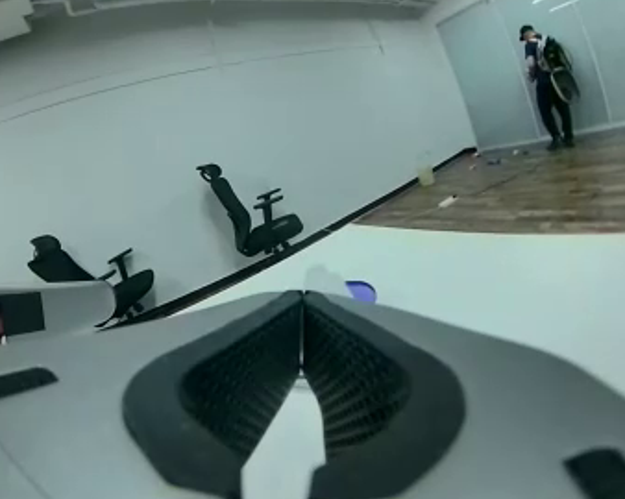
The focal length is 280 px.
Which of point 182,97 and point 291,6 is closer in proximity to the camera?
point 182,97

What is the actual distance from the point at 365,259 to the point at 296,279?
144 millimetres

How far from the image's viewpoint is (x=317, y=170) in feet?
9.622

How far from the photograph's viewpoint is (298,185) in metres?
2.855

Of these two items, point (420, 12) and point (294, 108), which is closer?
point (294, 108)

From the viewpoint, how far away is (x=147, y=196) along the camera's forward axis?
7.194ft

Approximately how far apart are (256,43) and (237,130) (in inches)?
40.89

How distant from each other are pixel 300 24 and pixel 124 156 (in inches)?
97.85

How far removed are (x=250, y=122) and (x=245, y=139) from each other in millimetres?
186

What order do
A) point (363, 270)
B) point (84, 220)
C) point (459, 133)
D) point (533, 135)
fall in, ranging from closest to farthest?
1. point (363, 270)
2. point (84, 220)
3. point (533, 135)
4. point (459, 133)

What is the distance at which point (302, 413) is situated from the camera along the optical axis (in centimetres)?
28.7

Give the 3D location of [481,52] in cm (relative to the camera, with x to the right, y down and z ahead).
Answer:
(264.4, -275.9, 311.9)

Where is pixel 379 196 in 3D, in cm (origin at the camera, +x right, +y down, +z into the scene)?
(84.3, -62.7, 339.4)

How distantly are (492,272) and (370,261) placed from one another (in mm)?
229

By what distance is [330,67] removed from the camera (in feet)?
9.279

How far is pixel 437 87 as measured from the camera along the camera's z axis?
146.58 inches

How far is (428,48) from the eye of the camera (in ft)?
11.821

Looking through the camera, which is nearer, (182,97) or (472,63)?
(182,97)

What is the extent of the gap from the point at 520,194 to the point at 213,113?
2.915m

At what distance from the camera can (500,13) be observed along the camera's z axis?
8.372 feet

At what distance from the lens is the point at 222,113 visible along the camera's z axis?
2369 millimetres

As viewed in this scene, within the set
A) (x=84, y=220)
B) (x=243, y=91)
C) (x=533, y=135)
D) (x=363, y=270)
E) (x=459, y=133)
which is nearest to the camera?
(x=363, y=270)

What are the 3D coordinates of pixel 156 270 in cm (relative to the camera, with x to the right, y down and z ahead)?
(-135.8, 24.6, 233.9)
